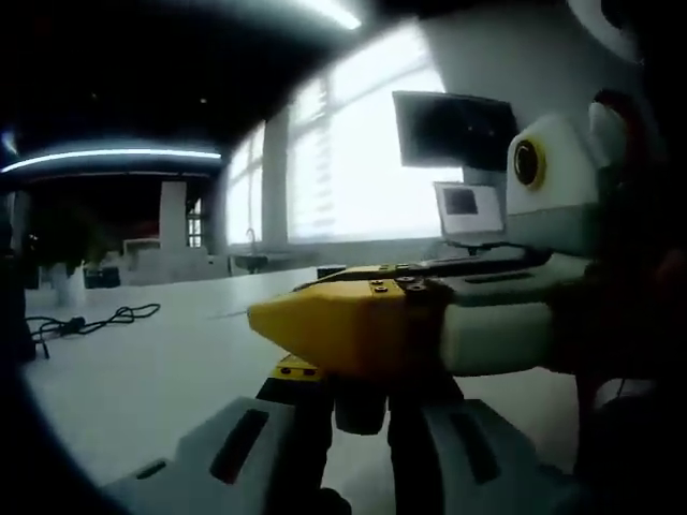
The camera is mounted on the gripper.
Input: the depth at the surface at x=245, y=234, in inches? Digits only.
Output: 118
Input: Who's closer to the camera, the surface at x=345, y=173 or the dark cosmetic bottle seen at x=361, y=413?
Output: dark cosmetic bottle seen at x=361, y=413
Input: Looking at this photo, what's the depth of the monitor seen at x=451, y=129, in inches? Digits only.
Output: 32
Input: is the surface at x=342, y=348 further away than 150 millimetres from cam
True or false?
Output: false
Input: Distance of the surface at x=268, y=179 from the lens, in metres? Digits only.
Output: 2.46
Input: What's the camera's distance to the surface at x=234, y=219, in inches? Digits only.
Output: 129
